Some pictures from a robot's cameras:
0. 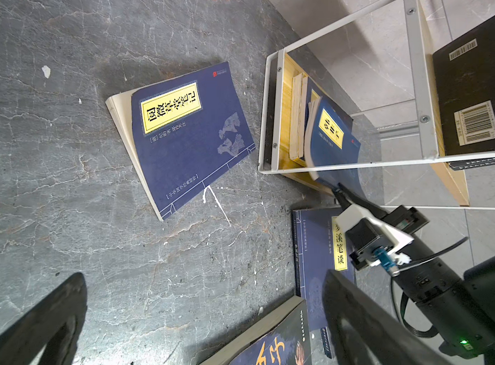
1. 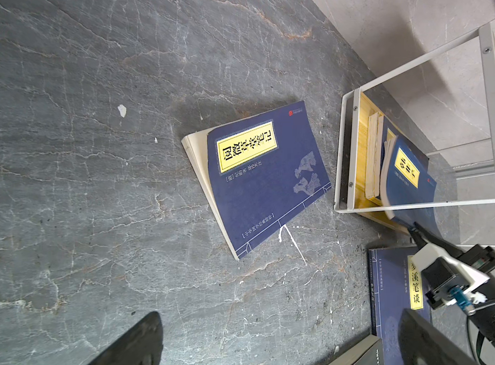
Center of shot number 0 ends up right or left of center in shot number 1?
Right.

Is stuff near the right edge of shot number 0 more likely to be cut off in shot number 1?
Yes.

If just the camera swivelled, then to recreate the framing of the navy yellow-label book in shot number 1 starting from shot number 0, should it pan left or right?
Left.

